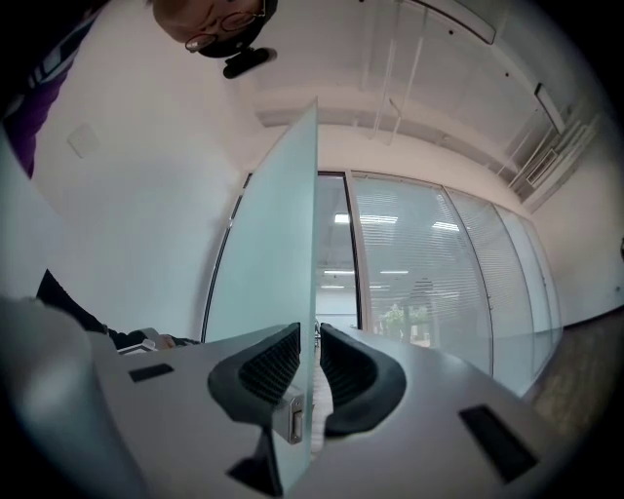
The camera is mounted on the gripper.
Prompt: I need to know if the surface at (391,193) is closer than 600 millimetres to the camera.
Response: No.

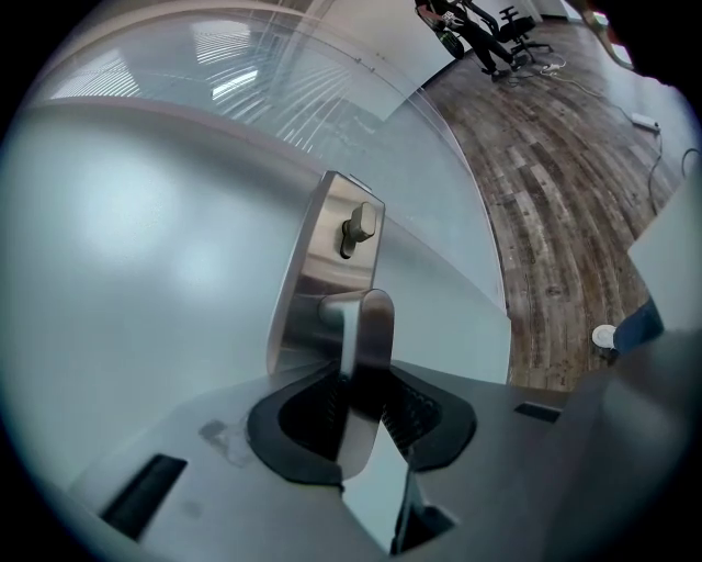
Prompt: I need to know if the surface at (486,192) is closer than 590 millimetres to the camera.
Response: No.

